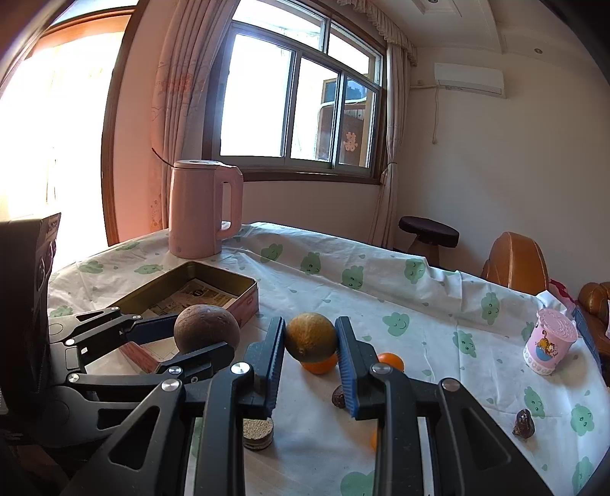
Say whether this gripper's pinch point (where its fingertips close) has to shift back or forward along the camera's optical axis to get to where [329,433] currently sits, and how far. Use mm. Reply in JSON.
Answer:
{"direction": "forward", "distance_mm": 53}

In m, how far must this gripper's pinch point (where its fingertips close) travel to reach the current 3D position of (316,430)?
0.138

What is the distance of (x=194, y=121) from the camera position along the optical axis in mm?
911

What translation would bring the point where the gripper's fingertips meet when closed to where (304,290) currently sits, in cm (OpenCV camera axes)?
(-0.8, 1.4, 29.7)

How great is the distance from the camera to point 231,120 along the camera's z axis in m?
1.164

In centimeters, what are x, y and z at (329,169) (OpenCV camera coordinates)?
(18.5, -78.3, 186.3)

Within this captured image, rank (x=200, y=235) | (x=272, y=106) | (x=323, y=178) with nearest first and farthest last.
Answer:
1. (x=200, y=235)
2. (x=272, y=106)
3. (x=323, y=178)

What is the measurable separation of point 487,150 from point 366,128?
1.307 meters

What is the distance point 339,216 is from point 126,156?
1703 mm

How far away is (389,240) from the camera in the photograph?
2.479 metres

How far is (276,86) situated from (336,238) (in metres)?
1.394

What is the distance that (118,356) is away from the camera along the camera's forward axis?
21.2cm

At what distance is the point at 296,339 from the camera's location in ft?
0.343

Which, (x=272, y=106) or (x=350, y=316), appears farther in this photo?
(x=272, y=106)

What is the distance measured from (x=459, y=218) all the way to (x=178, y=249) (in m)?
2.491

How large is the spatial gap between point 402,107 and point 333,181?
121.7 cm

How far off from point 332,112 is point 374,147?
0.642 meters

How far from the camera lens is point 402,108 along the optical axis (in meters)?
1.891

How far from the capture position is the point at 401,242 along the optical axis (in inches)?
95.98

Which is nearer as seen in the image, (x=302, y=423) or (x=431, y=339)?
(x=302, y=423)

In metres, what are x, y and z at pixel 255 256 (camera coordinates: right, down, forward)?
(-0.117, -0.015, 0.517)

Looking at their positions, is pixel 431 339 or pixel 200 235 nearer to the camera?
pixel 431 339

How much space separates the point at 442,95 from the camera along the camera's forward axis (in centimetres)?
173.6

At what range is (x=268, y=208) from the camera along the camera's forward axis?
150.0 centimetres

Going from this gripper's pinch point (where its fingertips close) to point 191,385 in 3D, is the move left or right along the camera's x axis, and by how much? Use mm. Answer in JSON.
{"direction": "left", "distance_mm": 44}

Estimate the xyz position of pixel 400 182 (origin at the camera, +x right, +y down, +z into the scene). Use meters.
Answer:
(1.056, -0.913, 2.395)

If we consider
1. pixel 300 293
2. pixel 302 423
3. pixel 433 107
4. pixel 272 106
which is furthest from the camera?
pixel 433 107
